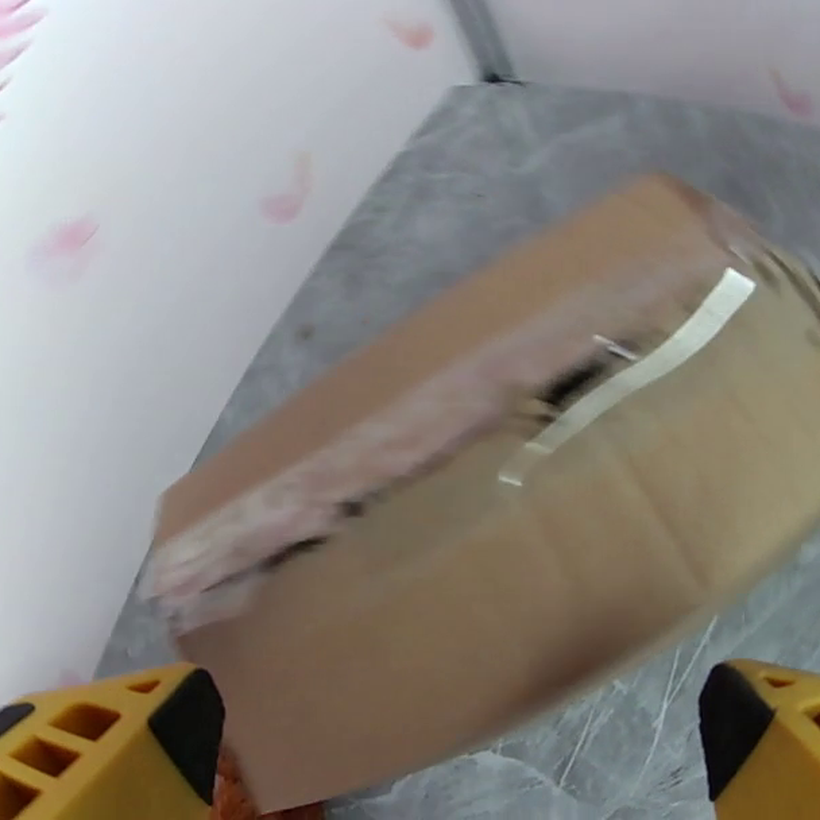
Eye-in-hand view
1. Let me know the depth of the box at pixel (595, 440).
A: 14.8 centimetres
B: 7.9 centimetres
A: 14.8 centimetres
2. Tell me if the tool tip is pointed at the box with no more than 2 centimetres of miss.
A: Yes
B: No
B: No
